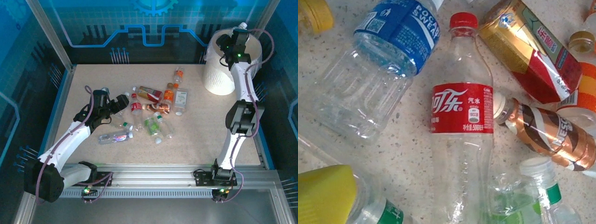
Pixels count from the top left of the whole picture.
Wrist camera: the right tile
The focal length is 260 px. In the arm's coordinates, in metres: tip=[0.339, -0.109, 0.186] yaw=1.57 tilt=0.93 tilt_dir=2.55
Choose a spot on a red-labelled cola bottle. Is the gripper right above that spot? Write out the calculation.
Red-labelled cola bottle: at (462, 108)
Going straight down, the gripper lands at: (365, 162)
Error right in the picture ≈ 0.064 m
Error up in the picture ≈ 0.048 m
Picture right, in the arm's axes = (cos(yaw), sin(yaw)) = (cos(1.57), sin(1.57)) = (0.001, 1.000)
Picture up, in the arm's axes = (-sin(yaw), cos(yaw)) = (-1.000, 0.001)
Move = error right * picture right + error up * picture up = 0.064 * (0.001, 1.000) + 0.048 * (-1.000, 0.001) = (-0.048, 0.064) m
New position = tip + move = (0.339, -0.109) + (-0.048, 0.064) = (0.291, -0.045) m
Length of the move = sqrt((-0.048)^2 + 0.064^2) = 0.080 m
Lined up (within 0.02 m)? 0.080 >= 0.02, so no
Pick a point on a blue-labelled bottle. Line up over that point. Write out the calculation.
Blue-labelled bottle: at (398, 33)
Going straight down, the gripper lands at: (365, 162)
Error right in the picture ≈ 0.000 m
Error up in the picture ≈ 0.100 m
Picture right, in the arm's axes = (cos(yaw), sin(yaw)) = (cos(1.57), sin(1.57)) = (0.001, 1.000)
Picture up, in the arm's axes = (-sin(yaw), cos(yaw)) = (-1.000, 0.001)
Move = error right * picture right + error up * picture up = 0.000 * (0.001, 1.000) + 0.100 * (-1.000, 0.001) = (-0.100, 0.000) m
New position = tip + move = (0.339, -0.109) + (-0.100, 0.000) = (0.239, -0.109) m
Length of the move = sqrt((-0.100)^2 + 0.000^2) = 0.100 m
Lined up to begin with (within 0.02 m)? 0.100 >= 0.02, so no
